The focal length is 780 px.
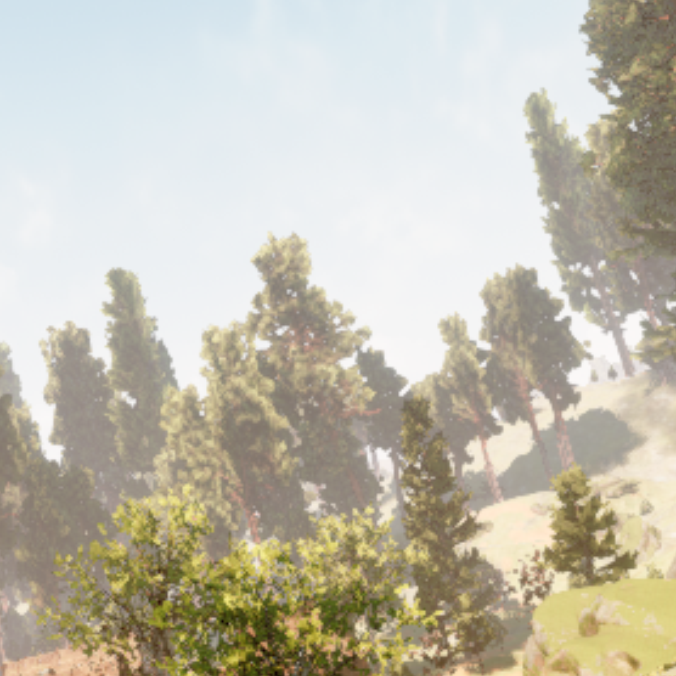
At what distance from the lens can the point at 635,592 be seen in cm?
3309

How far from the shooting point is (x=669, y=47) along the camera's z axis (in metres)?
79.8

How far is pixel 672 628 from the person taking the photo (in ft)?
98.5

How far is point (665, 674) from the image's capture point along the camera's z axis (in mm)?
26333
